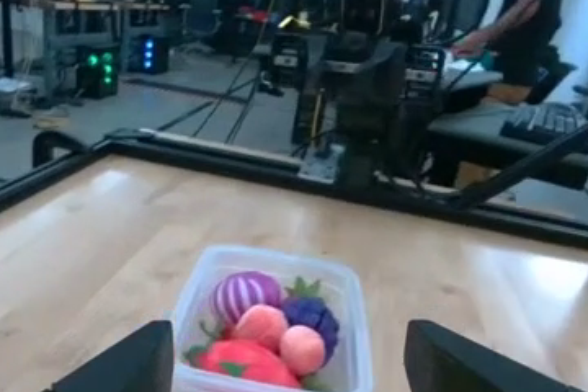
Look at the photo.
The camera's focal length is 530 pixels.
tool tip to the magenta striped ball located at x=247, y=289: 27 cm.
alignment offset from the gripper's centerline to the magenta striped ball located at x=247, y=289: 1 cm left, 10 cm down.
